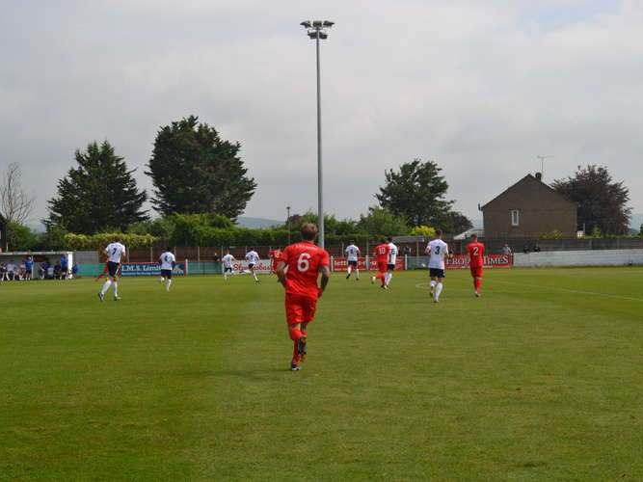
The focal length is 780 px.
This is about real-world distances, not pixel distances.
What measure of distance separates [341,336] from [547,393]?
18.8ft

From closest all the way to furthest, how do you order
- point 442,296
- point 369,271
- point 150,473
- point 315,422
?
point 150,473 → point 315,422 → point 442,296 → point 369,271

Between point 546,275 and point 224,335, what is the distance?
30917mm

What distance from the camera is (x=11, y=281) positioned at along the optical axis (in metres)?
50.5

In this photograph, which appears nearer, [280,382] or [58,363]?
[280,382]

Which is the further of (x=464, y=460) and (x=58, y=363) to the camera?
(x=58, y=363)

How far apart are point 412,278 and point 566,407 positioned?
113ft

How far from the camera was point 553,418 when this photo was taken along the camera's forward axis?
6.74 meters

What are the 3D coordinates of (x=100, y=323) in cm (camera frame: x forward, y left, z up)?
(1630, 462, -173)

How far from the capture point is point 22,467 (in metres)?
5.48

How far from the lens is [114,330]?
14.9m

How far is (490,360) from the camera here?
10.3 metres

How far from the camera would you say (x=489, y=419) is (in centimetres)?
675

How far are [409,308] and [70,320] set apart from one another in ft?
26.0

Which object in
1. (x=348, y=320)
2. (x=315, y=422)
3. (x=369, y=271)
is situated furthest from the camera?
(x=369, y=271)

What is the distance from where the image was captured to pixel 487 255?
5952 cm

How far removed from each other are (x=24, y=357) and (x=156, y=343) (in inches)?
85.0

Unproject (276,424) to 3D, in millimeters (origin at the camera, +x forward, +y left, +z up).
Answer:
(6704, 391, -1585)

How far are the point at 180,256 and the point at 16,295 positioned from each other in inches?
1290

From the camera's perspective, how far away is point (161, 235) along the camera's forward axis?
260ft

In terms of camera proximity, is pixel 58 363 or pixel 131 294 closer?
pixel 58 363

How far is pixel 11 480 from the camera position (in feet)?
17.0

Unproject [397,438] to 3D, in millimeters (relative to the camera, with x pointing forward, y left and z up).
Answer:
(6150, -604, -1564)
